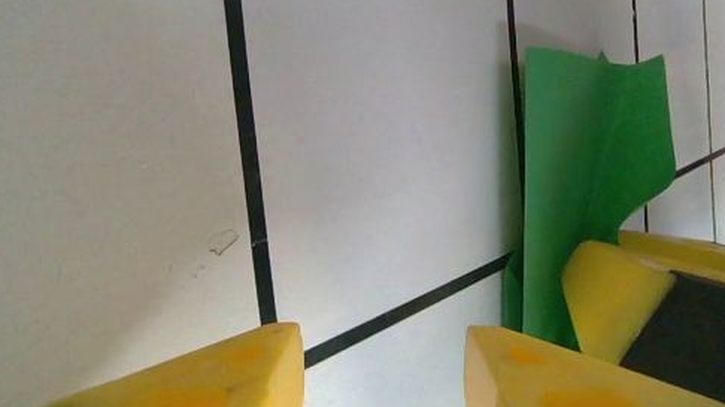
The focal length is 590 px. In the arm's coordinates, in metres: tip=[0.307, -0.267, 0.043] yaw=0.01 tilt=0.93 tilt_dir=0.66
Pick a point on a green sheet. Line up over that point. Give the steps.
Green sheet: at (600, 149)
Spot straight below the gripper: (256, 316)
Offset right in the picture ~ 0.142 m
Offset up in the picture ~ 0.036 m
Picture right, in the arm's axes = (cos(yaw), sin(yaw)) = (cos(0.01), sin(0.01)) = (1.000, 0.010)
Picture up, in the arm's axes = (-sin(yaw), cos(yaw)) = (-0.010, 1.000)
Move = offset right * picture right + offset up * picture up = 0.142 * (1.000, 0.010) + 0.036 * (-0.010, 1.000) = (0.142, 0.037) m
Target = tip + move = (0.307, -0.267) + (0.142, 0.037) = (0.449, -0.230) m
Distance to move = sqrt(0.142**2 + 0.037**2) = 0.147 m
Already lined up (within 0.02 m)? 0.147 >= 0.02, so no
